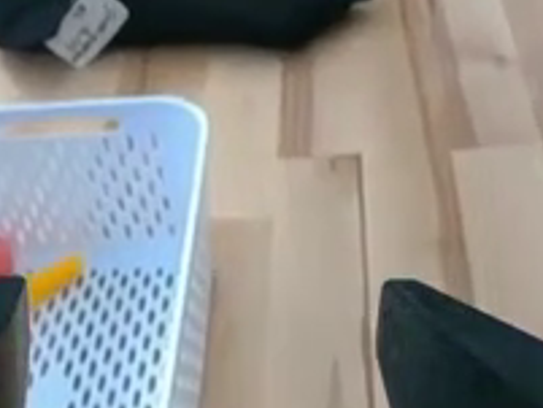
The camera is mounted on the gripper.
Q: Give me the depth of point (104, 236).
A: 479 millimeters
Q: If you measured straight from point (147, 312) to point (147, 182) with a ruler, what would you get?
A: 68 millimeters
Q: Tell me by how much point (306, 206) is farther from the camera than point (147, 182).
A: 115 millimeters
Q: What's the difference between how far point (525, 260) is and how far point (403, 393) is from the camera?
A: 433 millimeters
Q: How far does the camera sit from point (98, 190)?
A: 468 millimeters
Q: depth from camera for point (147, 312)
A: 461 millimeters
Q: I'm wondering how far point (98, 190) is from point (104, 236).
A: 28 millimeters
